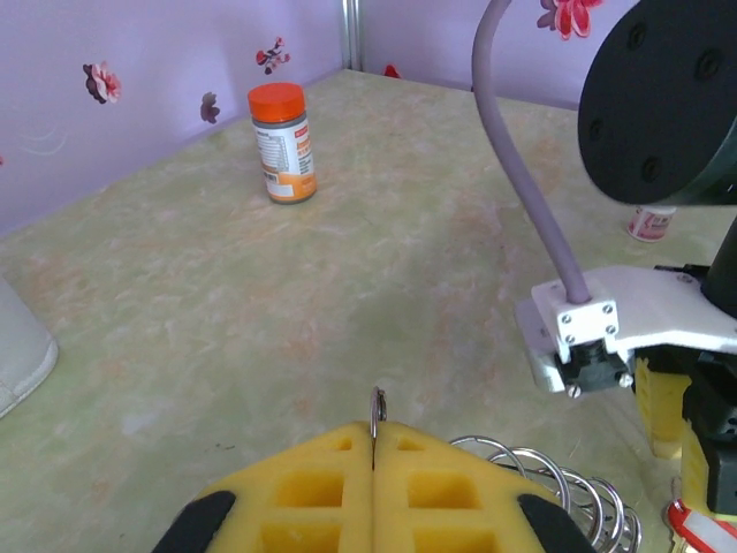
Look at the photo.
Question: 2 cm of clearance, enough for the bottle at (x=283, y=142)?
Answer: No

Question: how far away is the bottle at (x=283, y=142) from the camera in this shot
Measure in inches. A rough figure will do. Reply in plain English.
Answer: The bottle at (x=283, y=142) sits 17 in from the camera.

